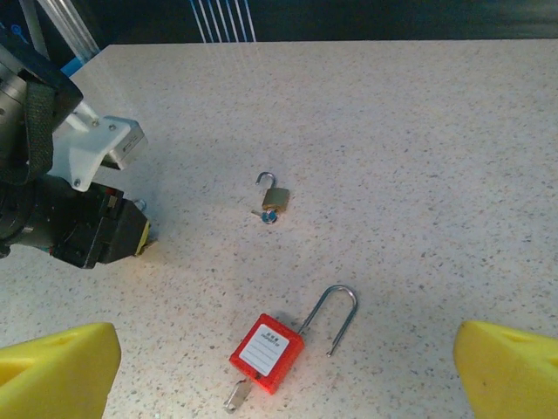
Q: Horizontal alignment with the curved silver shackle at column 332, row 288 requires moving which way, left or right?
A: right
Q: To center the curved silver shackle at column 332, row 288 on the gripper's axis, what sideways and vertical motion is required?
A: 42 millimeters right; 113 millimeters down
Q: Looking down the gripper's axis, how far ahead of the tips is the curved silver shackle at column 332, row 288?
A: 164 millimeters
